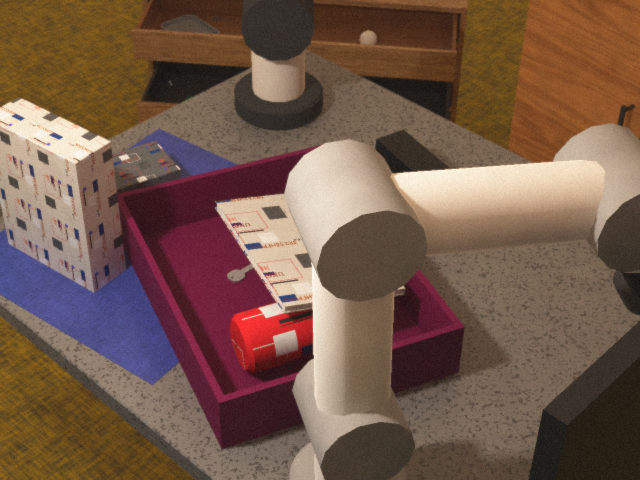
The key located at (239,274) is at a depth of 1.5 meters.
The distance from the camera to the point at (524,261) comes out to 1.5 meters.
distance from the box located at (60,194) to the point at (524,261) is roughly 0.6 meters
The distance between the lens and the box located at (60,194) is 1.4 meters.
Going straight from the point at (377,472) to the key located at (239,274) covers 0.4 meters.
Comparing the point at (167,215) with the point at (377,472), the nearer to the camera is the point at (377,472).
Given the point at (270,33) and the point at (574,161), the farther one from the lens is the point at (270,33).
From where the picture was taken, the point at (150,340) is about 1.4 meters away.
